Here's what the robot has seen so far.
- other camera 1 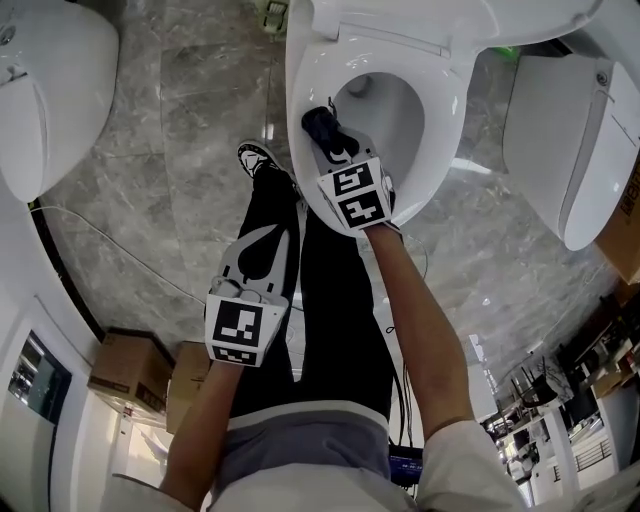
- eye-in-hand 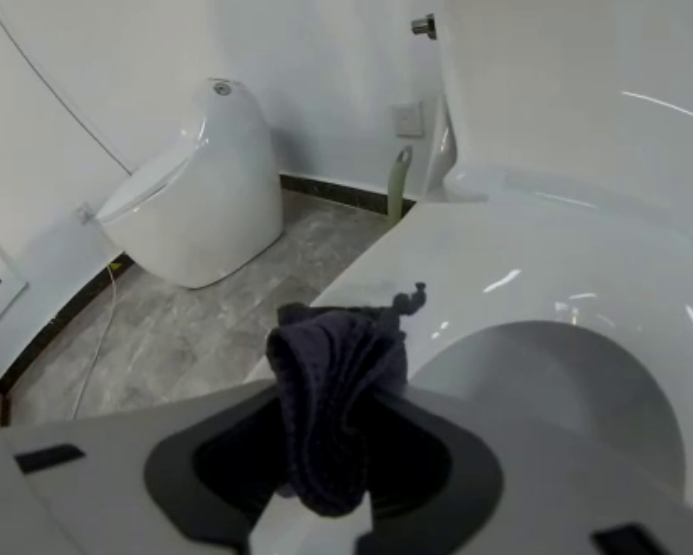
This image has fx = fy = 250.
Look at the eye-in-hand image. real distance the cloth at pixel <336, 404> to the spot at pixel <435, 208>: 16.3 cm.
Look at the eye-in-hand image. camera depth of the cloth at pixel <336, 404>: 9.0 cm.
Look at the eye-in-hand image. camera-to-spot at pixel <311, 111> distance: 77.0 cm.
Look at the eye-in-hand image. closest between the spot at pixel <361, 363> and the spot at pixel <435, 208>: The spot at pixel <361, 363>.
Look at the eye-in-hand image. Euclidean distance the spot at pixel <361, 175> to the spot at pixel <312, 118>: 27.1 cm.
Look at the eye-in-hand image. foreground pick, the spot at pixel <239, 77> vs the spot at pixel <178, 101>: The spot at pixel <239, 77>.
